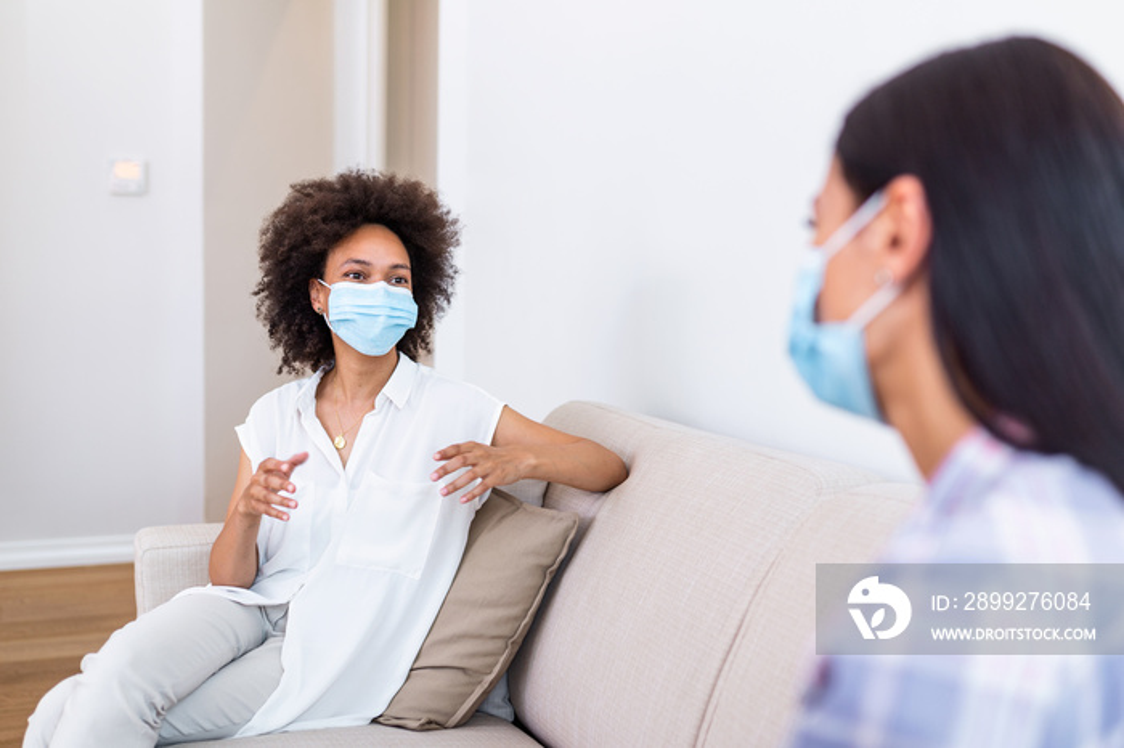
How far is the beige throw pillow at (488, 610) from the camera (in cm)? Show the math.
Edges: (535, 505), (423, 731)
Actual size ≈ 35.6 cm
Size in the image = √((535 − 423)² + (731 − 505)²) = 252 px
Focal length ≈ 1090 px
Distance = focal length × actual size / size in the image = 1090 × 35.6 / 252 = 154.0 cm
